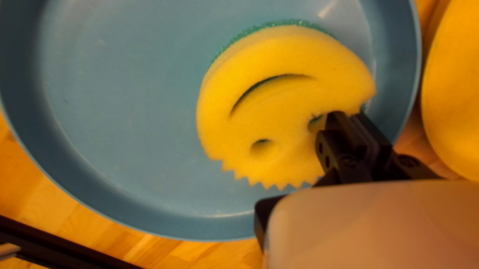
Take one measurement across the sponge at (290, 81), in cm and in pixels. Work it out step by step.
Real size ≈ 9.6 cm
Opposite edges: (233, 172), (322, 33)
Size in pixels = √((322 - 233)² + (172 - 33)²) = 165 px
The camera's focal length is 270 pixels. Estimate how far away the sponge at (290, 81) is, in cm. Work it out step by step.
Depth = focal length × real size / size in pixels = 270 × 9.6 / 165 = 15.7 cm
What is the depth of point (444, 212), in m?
0.069
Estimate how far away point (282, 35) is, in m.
0.124
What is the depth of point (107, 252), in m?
0.280
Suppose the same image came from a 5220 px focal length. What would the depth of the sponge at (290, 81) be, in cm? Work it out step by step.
Depth = focal length × real size / size in pixels = 5220 × 9.6 / 165 = 303.7 cm
